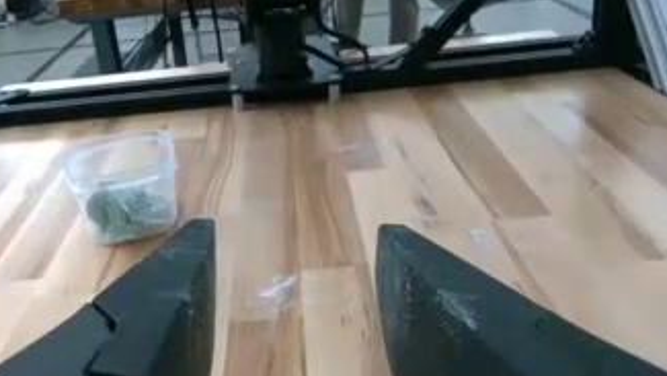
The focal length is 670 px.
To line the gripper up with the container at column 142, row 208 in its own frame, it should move 8.7 centimeters left and 15.6 centimeters down.
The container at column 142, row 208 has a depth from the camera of 49.1 centimeters.
